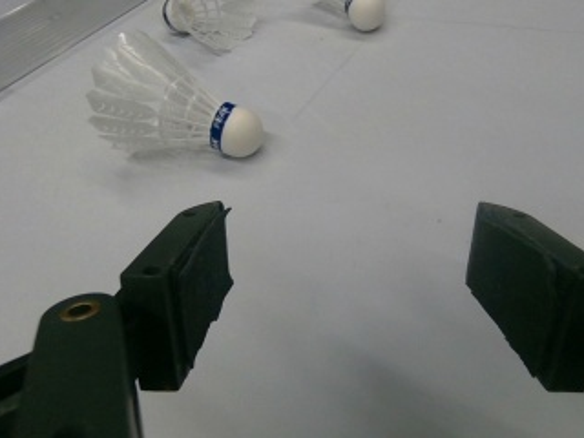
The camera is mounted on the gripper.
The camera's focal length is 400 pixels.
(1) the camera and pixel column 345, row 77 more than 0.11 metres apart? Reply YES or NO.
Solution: YES
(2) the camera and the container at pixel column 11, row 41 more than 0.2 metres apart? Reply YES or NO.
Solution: YES
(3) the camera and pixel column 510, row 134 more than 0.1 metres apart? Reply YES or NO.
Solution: YES
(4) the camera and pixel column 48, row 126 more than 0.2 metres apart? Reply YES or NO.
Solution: YES
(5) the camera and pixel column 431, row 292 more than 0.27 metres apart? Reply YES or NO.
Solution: NO
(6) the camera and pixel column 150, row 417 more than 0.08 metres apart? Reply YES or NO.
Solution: YES
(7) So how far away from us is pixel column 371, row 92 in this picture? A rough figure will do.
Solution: 0.23 metres
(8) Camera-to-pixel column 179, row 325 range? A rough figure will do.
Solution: 0.07 metres
